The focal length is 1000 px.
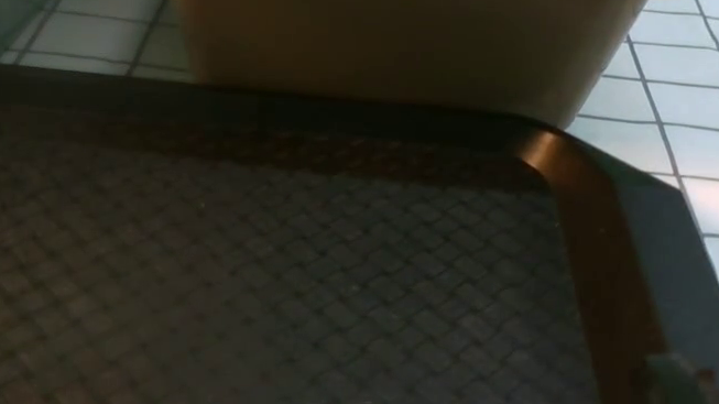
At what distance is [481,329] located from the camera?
0.318m

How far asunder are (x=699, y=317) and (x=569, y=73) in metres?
0.133

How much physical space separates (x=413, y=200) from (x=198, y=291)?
0.290 ft

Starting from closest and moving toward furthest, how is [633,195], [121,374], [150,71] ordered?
[121,374] < [633,195] < [150,71]

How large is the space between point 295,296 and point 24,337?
8.1 cm

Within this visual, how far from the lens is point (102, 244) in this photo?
1.105 ft

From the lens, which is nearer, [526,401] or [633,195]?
[526,401]

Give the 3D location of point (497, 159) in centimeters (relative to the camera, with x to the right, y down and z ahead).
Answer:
(5.5, -1.7, 39.5)

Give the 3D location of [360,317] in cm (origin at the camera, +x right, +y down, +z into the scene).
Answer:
(0.0, 3.7, 31.7)

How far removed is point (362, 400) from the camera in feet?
0.952

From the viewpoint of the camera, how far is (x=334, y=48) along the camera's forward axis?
0.400 metres

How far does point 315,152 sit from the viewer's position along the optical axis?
0.388m

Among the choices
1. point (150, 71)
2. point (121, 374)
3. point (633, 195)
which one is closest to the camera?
point (121, 374)

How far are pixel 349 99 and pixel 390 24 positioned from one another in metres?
0.048

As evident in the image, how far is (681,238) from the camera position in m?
0.339

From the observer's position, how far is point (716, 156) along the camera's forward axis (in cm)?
43.5

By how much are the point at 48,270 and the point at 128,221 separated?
3.2cm

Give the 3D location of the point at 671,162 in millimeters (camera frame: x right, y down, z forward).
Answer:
(135, -17, 426)

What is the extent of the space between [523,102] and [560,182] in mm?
52

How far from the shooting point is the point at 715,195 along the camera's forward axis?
1.347 ft

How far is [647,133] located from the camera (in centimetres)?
44.4

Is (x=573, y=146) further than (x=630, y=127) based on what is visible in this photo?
No
